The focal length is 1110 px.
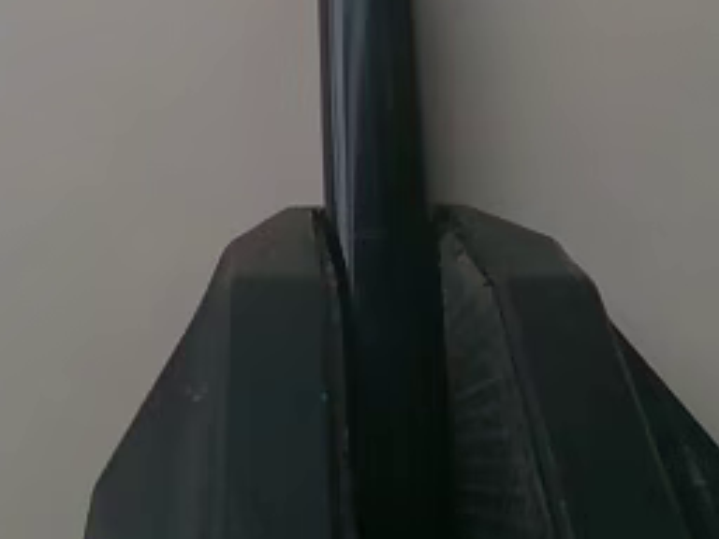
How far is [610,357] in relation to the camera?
74mm

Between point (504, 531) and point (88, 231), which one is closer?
point (504, 531)

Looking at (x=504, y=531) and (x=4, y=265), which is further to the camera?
(x=4, y=265)

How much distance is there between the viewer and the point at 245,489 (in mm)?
63

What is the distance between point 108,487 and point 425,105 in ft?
0.186

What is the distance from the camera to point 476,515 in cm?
7.6

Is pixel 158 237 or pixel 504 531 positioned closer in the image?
pixel 504 531

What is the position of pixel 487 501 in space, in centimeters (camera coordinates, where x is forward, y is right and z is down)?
(7.4, 0.8, 1.5)

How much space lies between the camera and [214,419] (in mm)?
67

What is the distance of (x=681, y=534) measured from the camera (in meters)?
0.065

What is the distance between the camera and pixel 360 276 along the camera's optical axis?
92mm

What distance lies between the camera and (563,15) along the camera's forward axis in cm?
11.5

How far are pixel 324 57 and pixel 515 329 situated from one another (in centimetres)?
4.0

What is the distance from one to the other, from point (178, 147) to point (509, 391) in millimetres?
49

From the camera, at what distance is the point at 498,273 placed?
3.15 inches

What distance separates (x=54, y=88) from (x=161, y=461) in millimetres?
55

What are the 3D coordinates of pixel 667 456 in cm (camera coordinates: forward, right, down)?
(7.0, 1.9, 1.1)

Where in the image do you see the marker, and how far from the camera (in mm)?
[372,127], 97 mm
